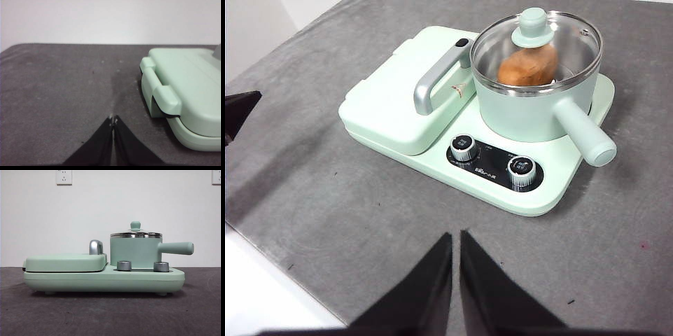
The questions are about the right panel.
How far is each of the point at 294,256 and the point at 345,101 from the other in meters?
0.241

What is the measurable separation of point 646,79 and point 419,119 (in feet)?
1.241

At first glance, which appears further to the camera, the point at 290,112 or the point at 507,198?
the point at 290,112

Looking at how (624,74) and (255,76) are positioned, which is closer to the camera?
(624,74)

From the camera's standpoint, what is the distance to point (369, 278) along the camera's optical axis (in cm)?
40.4

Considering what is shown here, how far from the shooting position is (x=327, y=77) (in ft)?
2.314

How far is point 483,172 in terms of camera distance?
15.78 inches

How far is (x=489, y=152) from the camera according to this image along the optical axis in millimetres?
418

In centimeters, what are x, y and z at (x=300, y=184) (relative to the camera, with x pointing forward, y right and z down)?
(52.5, -25.5, 2.9)

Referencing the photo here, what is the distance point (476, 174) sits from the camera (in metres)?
0.402

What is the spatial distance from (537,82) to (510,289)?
344 mm

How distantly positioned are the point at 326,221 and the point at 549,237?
0.316 meters

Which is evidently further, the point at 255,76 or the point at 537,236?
the point at 255,76

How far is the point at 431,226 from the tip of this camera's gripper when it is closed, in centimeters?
31.4

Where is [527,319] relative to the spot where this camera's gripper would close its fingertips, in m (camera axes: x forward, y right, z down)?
(-0.055, 0.015, 0.003)

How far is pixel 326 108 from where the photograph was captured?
63.7 centimetres

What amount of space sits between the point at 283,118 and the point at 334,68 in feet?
0.538

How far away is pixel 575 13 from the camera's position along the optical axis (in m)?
0.668

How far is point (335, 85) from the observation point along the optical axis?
68.0cm

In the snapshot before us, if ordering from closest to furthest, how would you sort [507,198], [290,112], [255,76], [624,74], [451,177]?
[507,198] → [451,177] → [624,74] → [290,112] → [255,76]

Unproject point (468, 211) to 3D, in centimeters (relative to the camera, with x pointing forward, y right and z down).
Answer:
(43.4, 1.9, 6.1)

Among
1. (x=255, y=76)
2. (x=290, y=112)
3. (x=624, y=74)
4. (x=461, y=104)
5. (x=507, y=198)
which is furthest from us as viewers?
(x=255, y=76)

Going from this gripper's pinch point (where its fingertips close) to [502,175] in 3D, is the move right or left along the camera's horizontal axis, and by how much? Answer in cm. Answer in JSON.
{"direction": "right", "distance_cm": 5.9}

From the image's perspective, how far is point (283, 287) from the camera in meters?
0.420

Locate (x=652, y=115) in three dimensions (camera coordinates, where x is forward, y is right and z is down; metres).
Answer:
(0.470, 0.292, -0.076)

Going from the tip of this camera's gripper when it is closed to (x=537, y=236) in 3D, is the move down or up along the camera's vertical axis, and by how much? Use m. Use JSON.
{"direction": "down", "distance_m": 0.058}

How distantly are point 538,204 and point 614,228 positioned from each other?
0.102 m
